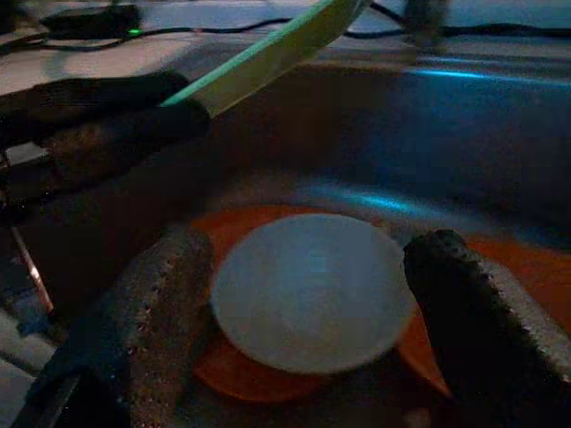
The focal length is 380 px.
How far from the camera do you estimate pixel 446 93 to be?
0.354 meters

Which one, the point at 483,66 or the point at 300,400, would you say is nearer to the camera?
the point at 300,400

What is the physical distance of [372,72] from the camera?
0.370 metres

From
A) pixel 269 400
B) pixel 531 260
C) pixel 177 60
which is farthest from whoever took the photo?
pixel 177 60

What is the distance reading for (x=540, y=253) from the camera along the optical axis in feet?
1.123

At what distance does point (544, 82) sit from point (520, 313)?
0.337 m

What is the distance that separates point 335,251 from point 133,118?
259 millimetres

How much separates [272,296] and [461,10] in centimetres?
35.3

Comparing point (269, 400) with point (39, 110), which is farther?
point (269, 400)

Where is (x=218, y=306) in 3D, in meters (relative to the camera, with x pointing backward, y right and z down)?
(-0.303, -0.055, 0.075)

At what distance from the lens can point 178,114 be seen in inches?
5.25

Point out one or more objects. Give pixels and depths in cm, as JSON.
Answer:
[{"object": "white plate", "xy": [311, 289], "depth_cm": 34.8}]

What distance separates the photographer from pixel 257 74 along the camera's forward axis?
14.3cm

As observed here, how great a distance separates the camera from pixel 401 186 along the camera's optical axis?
0.426 m

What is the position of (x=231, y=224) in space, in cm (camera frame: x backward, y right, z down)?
(-42.9, -6.3, 1.2)

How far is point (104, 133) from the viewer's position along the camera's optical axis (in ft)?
0.412

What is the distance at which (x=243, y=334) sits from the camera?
29.1 centimetres

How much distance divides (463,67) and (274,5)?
0.801ft
